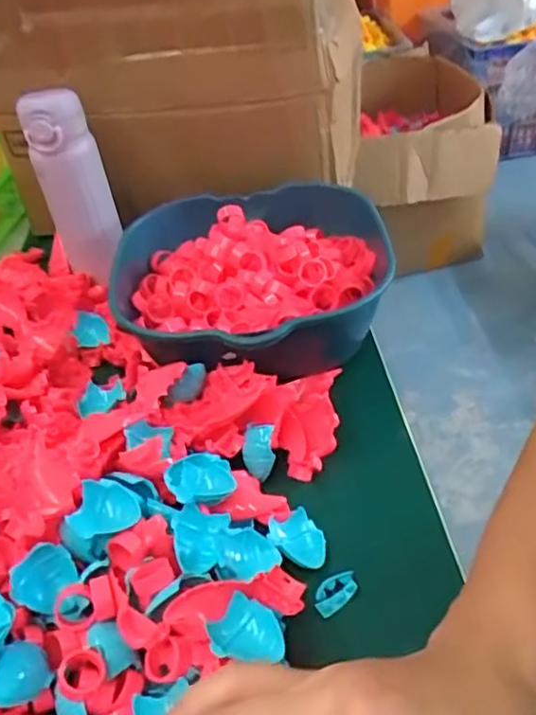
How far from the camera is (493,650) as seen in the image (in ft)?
0.836

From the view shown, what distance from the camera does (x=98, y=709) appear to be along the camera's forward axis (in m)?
0.375

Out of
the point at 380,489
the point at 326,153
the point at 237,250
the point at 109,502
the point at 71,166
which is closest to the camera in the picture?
the point at 109,502

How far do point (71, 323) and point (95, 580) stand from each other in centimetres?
33.6

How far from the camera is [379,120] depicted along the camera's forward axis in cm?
199.3

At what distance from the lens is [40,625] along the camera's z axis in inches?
15.85

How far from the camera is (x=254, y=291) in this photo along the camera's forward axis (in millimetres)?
585

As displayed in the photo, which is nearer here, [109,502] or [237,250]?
[109,502]

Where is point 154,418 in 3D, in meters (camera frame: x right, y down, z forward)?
(-0.089, 0.047, 0.514)

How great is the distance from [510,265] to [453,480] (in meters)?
0.862

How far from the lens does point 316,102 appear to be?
0.725m

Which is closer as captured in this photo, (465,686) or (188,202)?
(465,686)

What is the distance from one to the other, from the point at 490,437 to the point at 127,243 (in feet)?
3.229

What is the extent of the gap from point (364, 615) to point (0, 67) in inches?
26.40

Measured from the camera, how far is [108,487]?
438mm

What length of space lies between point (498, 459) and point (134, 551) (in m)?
1.082

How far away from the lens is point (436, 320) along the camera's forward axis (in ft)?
5.492

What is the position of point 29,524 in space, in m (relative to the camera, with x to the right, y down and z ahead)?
(-0.156, 0.109, 0.430)

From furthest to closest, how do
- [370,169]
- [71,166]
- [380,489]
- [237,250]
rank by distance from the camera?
1. [370,169]
2. [71,166]
3. [237,250]
4. [380,489]

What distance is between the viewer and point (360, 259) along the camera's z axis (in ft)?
2.029

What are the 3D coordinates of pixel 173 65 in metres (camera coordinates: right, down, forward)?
(-0.096, -0.298, 0.673)

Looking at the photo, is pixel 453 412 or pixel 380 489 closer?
pixel 380 489

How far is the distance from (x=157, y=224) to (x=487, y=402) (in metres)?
1.069
